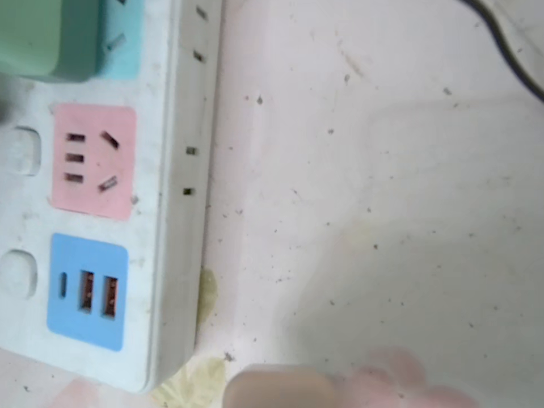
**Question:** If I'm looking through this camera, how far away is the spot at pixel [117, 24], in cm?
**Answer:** 12.4 cm, roughly.

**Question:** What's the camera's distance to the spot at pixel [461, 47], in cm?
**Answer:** Approximately 11.9 cm.

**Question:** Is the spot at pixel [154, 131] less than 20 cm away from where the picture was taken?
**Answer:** Yes

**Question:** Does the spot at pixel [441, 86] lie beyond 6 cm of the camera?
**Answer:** Yes

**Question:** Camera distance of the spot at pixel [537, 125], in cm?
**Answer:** 11.3 cm, roughly.

